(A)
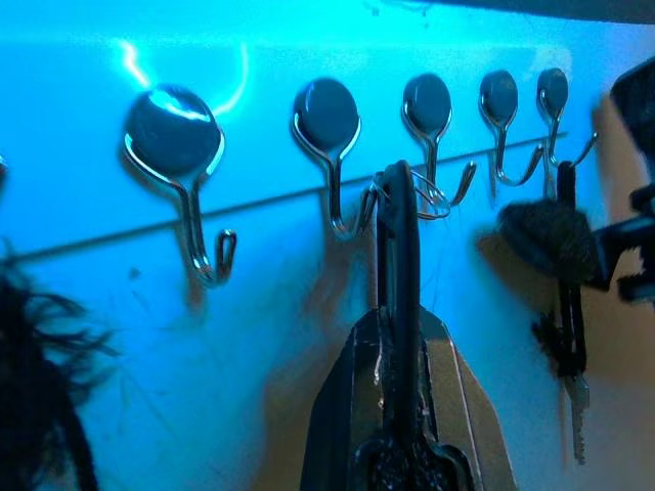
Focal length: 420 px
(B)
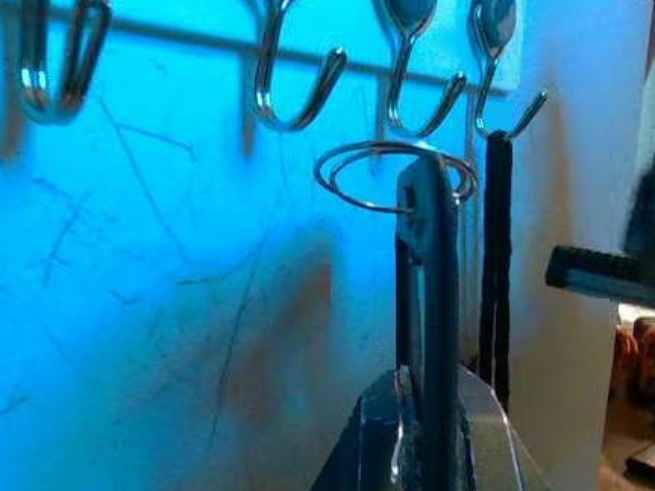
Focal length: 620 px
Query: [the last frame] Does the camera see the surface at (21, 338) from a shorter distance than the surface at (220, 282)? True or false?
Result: true
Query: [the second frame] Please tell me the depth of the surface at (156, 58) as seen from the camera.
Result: 9.9 centimetres
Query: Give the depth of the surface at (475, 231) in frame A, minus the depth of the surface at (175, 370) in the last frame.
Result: 4.8 centimetres
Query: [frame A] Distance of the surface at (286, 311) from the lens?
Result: 11.3 centimetres
